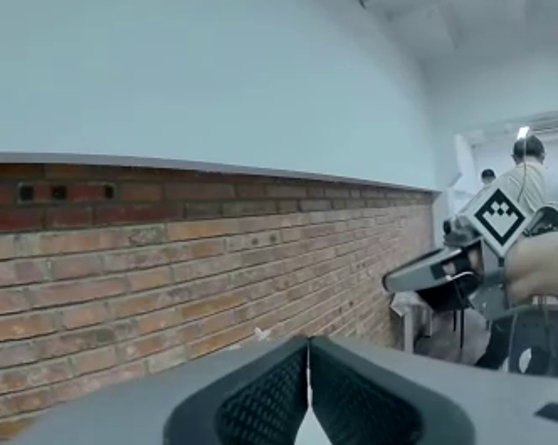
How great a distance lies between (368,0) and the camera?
1444 millimetres

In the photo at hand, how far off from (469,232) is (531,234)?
3.81 inches

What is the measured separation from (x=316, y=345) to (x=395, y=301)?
173.6 centimetres

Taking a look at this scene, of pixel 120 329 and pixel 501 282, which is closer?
pixel 501 282

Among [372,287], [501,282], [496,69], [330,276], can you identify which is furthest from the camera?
[496,69]

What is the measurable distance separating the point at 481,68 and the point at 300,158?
2.971 m

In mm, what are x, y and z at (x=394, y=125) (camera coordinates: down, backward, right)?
(-680, -1581, 794)

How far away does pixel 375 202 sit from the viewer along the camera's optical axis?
1.568m

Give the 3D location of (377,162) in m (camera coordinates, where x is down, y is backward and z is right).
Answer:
(-0.339, -1.325, 0.547)

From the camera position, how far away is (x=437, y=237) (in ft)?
8.346

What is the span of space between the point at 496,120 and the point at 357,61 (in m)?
2.062

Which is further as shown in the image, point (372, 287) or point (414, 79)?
point (414, 79)

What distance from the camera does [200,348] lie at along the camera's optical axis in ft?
2.342

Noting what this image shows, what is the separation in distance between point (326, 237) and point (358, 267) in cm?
34.2

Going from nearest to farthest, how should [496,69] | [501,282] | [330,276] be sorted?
[501,282]
[330,276]
[496,69]

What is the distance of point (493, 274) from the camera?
0.784 ft

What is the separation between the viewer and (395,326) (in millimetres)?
1689

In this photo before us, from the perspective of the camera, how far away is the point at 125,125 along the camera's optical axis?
1.587ft

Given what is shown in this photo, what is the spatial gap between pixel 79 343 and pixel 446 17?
3601 mm

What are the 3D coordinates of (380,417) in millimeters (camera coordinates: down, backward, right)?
(65, -68, 32)

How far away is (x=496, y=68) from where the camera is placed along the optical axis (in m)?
1.974

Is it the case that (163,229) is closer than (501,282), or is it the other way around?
(501,282)

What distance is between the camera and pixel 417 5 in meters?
1.695
